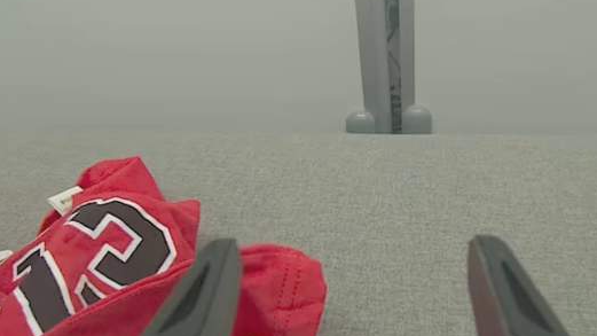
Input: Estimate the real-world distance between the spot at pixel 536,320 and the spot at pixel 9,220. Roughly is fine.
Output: 376 millimetres
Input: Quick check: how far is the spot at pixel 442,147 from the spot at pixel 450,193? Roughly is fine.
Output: 78 millimetres
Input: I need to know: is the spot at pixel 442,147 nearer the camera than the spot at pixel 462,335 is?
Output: No
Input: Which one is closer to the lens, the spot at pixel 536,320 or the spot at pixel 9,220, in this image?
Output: The spot at pixel 536,320
